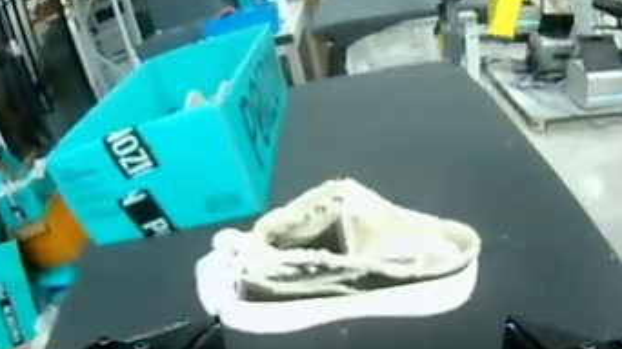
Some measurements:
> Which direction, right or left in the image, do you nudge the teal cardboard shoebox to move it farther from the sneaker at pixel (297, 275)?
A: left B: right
A
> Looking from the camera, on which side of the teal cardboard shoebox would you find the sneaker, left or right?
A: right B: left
A
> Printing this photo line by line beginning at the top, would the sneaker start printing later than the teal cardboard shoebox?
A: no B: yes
B
